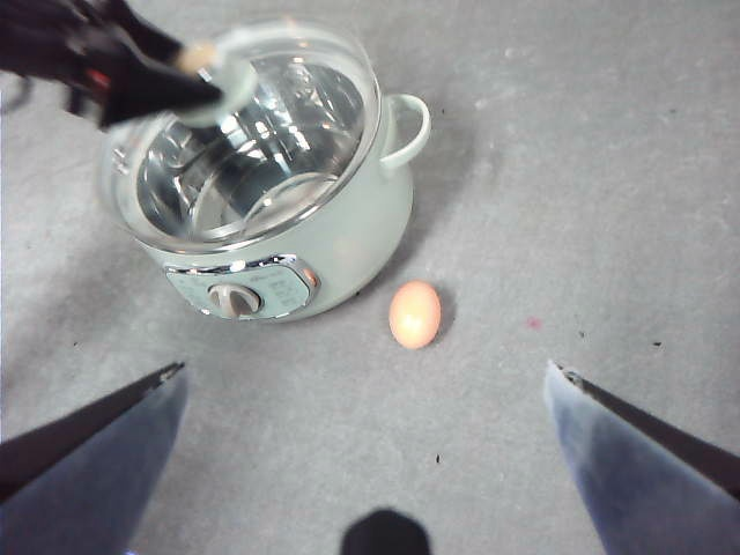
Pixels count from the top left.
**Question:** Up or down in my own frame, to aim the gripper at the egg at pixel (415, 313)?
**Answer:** down

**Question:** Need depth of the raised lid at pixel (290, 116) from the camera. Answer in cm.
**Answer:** 49.8

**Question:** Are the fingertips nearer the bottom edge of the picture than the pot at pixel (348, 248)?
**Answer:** yes

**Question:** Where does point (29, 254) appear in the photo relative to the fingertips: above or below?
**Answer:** above

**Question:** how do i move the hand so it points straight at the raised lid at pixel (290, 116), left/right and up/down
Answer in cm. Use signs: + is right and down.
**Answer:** (-8.3, -3.4)

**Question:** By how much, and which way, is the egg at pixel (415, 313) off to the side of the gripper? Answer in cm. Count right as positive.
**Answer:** +3.0

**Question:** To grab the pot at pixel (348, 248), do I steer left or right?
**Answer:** left

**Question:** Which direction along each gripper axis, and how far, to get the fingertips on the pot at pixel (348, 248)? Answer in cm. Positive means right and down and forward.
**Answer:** (-2.4, +5.6, +27.6)

